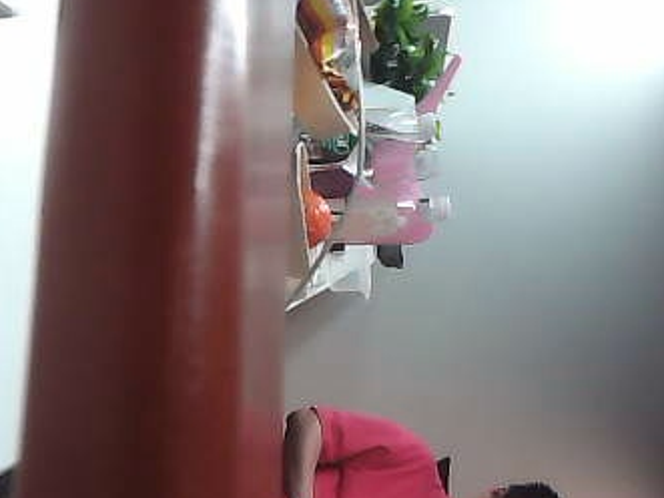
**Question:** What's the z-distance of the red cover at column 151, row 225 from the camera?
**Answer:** 7.5 cm.

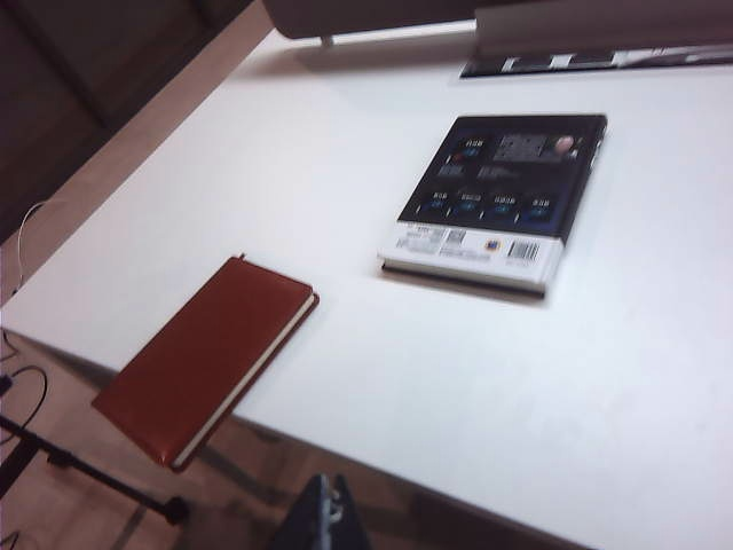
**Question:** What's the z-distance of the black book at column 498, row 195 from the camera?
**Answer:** 54.7 cm.

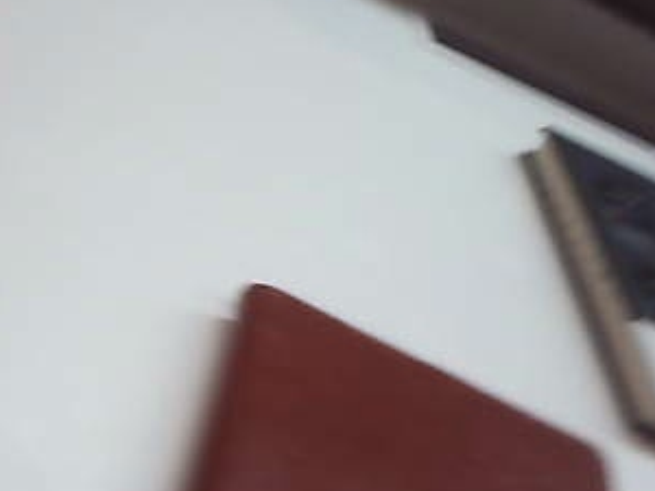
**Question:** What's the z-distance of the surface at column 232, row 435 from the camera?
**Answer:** 27.9 cm.

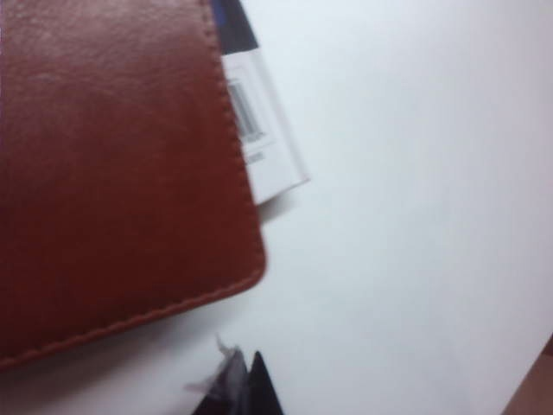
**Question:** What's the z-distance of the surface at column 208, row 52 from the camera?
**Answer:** 10.8 cm.

